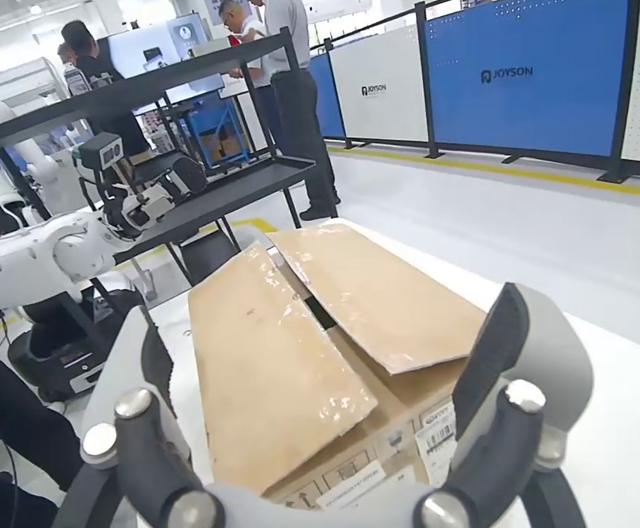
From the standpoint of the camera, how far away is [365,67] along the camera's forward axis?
10.336 feet

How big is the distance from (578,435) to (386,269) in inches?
10.05

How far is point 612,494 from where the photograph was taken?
0.27 meters

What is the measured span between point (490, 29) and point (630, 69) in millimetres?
882

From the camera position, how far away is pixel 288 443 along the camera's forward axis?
215 mm

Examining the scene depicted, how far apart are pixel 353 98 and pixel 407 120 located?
71.6 centimetres

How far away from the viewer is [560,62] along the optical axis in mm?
1856

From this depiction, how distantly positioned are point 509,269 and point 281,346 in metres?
1.52

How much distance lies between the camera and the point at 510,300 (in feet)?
0.30

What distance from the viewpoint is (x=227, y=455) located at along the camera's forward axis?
233mm

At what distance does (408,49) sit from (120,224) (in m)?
2.92

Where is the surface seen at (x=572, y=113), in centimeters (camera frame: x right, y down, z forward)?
(151.0, -90.0, 193.6)

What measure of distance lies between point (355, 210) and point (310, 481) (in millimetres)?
2375

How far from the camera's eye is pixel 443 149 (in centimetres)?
290.6

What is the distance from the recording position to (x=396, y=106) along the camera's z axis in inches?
122.37

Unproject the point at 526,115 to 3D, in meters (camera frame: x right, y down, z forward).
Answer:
(1.364, -0.982, 2.181)

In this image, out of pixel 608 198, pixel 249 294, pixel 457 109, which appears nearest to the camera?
pixel 249 294

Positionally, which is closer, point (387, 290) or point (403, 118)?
point (387, 290)

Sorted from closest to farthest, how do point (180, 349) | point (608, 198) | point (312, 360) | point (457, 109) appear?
point (312, 360)
point (180, 349)
point (608, 198)
point (457, 109)

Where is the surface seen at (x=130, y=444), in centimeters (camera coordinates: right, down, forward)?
(-4.0, 3.8, 7.1)

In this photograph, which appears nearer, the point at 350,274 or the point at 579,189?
the point at 350,274

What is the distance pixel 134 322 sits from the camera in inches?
4.00

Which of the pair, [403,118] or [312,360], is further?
[403,118]
